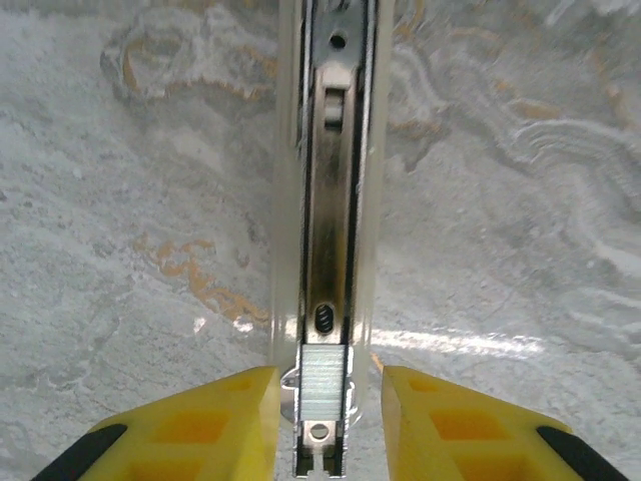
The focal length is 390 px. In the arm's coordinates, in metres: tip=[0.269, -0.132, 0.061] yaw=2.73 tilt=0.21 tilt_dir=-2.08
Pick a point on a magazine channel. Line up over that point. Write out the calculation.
Magazine channel: pixel (336, 261)
Going straight down, the gripper lands at: (330, 361)
Error right in the picture ≈ 0.001 m
Error up in the picture ≈ 0.028 m
Picture right, in the arm's axes = (cos(yaw), sin(yaw)) = (cos(2.73), sin(2.73)) = (-0.916, 0.400)
Picture up, in the arm's axes = (-sin(yaw), cos(yaw)) = (-0.400, -0.916)
Move = error right × picture right + error up × picture up = 0.001 × (-0.916, 0.400) + 0.028 × (-0.400, -0.916) = (-0.012, -0.025) m
Goal = tip + move = (0.269, -0.132) + (-0.012, -0.025) = (0.257, -0.157) m
Length of the move = √((-0.012)² + (-0.025)²) = 0.028 m
Lined up before the move (within 0.02 m)? 0.028 ≥ 0.02, so no
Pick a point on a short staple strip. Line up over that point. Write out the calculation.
Short staple strip: pixel (323, 383)
Going straight down, the gripper lands at: (330, 361)
Error right in the picture ≈ -0.003 m
Error up in the picture ≈ -0.007 m
Picture right, in the arm's axes = (cos(yaw), sin(yaw)) = (cos(2.73), sin(2.73)) = (-0.916, 0.400)
Picture up, in the arm's axes = (-sin(yaw), cos(yaw)) = (-0.400, -0.916)
Move = error right × picture right + error up × picture up = -0.003 × (-0.916, 0.400) + (-0.007) × (-0.400, -0.916) = (0.006, 0.005) m
Goal = tip + move = (0.269, -0.132) + (0.006, 0.005) = (0.275, -0.127) m
Length of the move = √(0.006² + 0.005²) = 0.008 m
Lined up before the move (within 0.02 m)? 0.008 < 0.02, so yes
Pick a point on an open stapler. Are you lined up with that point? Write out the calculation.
Open stapler: pixel (336, 200)
Going straight down, the gripper lands at: (330, 361)
Error right in the picture ≈ 0.002 m
Error up in the picture ≈ 0.043 m
Picture right, in the arm's axes = (cos(yaw), sin(yaw)) = (cos(2.73), sin(2.73)) = (-0.916, 0.400)
Picture up, in the arm's axes = (-sin(yaw), cos(yaw)) = (-0.400, -0.916)
Move = error right × picture right + error up × picture up = 0.002 × (-0.916, 0.400) + 0.043 × (-0.400, -0.916) = (-0.019, -0.039) m
Goal = tip + move = (0.269, -0.132) + (-0.019, -0.039) = (0.250, -0.171) m
Length of the move = √((-0.019)² + (-0.039)²) = 0.043 m
Lined up (within 0.02 m)? 0.043 ≥ 0.02, so no
